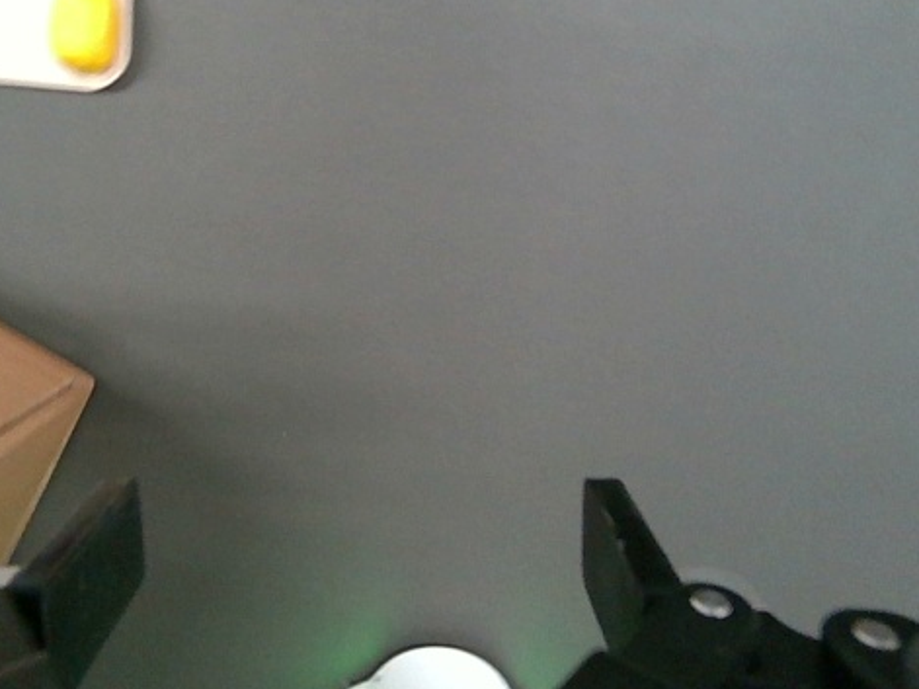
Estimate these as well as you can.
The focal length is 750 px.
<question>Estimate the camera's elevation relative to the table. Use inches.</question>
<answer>25.4</answer>
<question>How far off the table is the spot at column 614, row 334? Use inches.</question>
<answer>0.0</answer>
